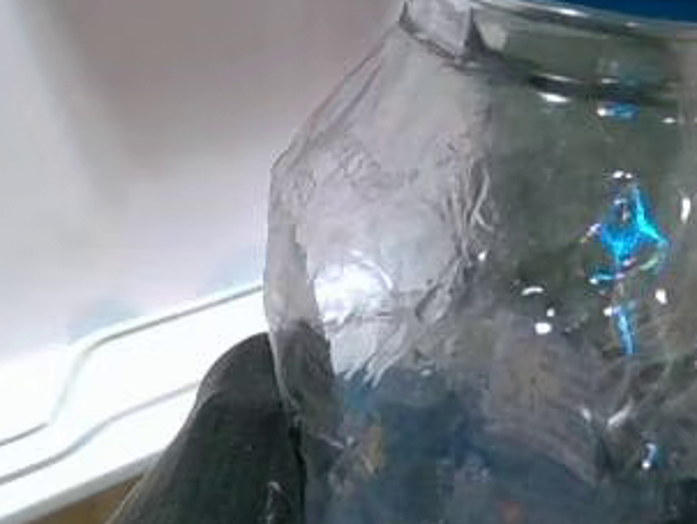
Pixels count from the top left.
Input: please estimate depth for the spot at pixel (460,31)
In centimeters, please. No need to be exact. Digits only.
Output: 7
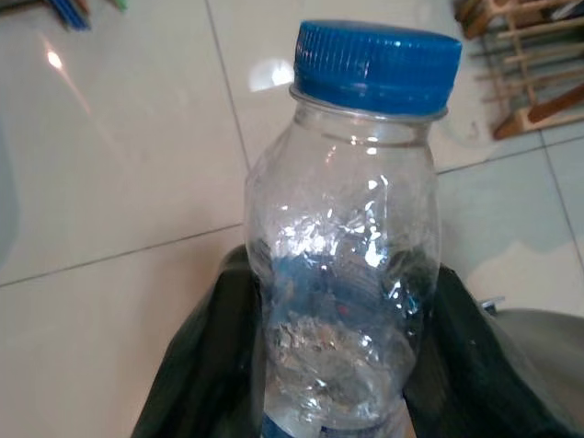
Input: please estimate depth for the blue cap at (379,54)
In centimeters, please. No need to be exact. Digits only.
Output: 6
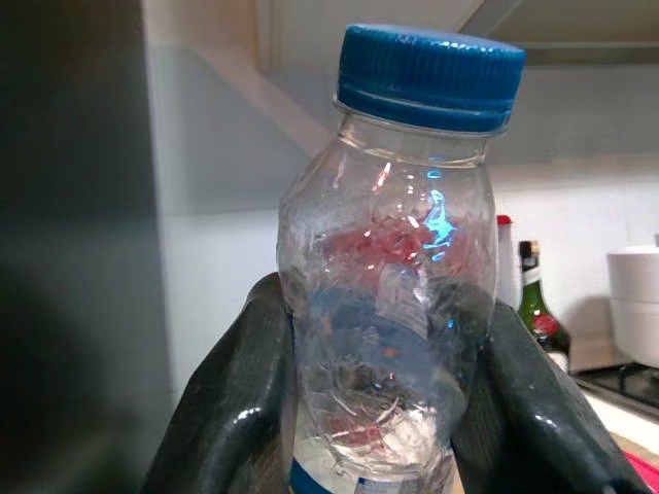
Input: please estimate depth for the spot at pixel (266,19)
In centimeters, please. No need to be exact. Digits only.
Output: 49
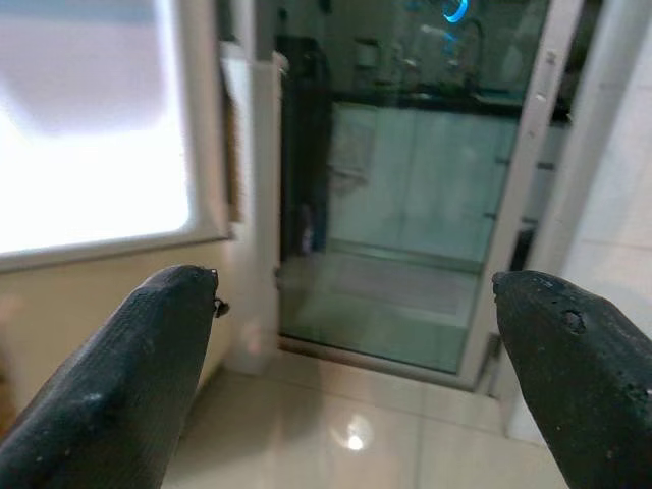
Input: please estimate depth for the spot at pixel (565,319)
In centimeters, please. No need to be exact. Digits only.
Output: 7
